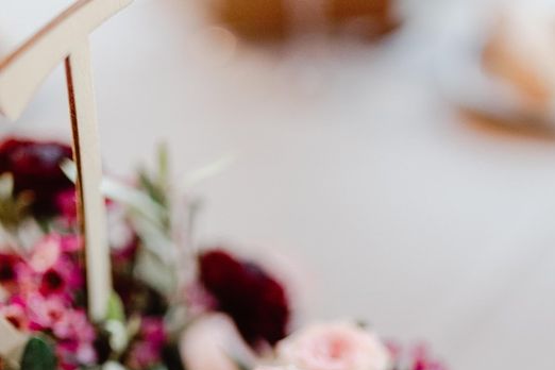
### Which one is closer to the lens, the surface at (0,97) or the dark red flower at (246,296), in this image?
The surface at (0,97)

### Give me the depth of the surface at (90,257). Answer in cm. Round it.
Roughly 48 centimeters

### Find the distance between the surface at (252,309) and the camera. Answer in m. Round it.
Roughly 0.54 meters

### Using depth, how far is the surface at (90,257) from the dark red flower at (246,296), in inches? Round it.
Roughly 3 inches

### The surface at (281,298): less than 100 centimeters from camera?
Yes

